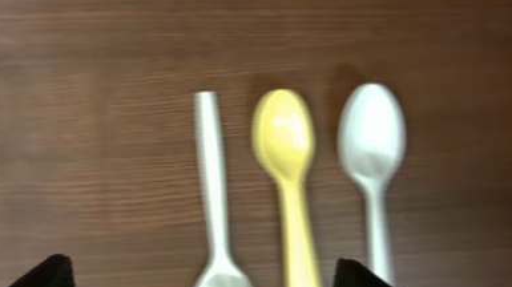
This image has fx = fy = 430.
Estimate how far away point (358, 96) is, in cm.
25.2
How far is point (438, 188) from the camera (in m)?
0.27
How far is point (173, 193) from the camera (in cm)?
26.3
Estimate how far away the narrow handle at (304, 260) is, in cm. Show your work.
Real size ≈ 2.0 cm
Edge pixels: (285, 263), (316, 259)
Size in pixels = √((316 − 285)² + (263 − 259)²) = 31 px
Depth = focal length × real size / size in pixels = 430 × 2.0 / 31 = 27.7 cm
